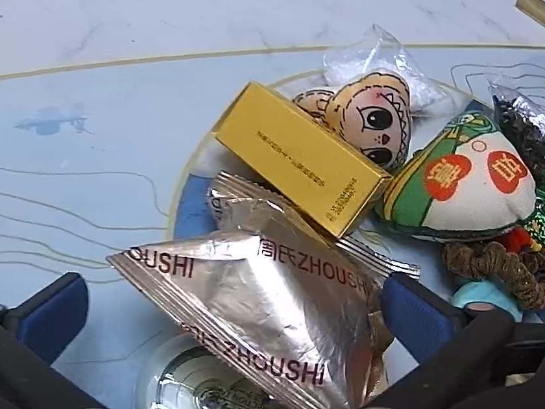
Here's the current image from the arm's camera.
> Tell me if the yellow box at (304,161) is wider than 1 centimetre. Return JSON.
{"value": true}
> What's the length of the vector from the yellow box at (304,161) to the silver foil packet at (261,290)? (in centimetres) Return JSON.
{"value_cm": 7.4}
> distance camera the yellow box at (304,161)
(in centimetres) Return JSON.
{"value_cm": 19.5}
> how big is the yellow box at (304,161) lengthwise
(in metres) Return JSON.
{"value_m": 0.072}
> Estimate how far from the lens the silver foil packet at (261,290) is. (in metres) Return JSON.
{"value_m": 0.134}
